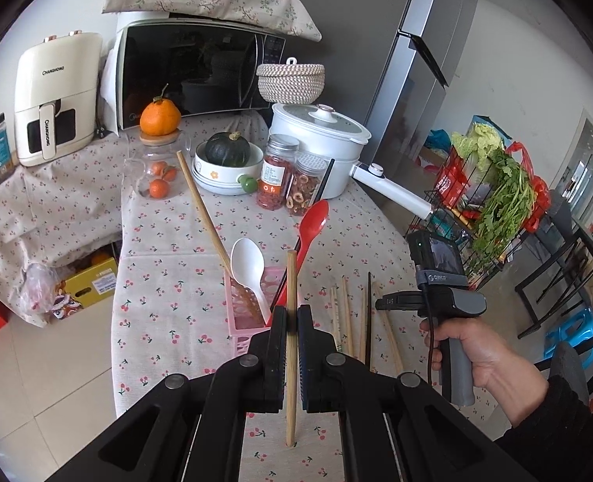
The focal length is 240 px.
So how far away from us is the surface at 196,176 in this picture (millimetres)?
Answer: Roughly 460 mm.
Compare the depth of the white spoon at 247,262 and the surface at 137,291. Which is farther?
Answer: The surface at 137,291.
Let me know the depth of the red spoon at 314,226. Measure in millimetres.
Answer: Roughly 242 mm.
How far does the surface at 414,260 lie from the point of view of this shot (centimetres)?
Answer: Roughly 27.4 cm.
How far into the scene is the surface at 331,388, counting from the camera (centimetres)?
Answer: Roughly 6.5 cm.
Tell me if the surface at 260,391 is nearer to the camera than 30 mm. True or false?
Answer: False.
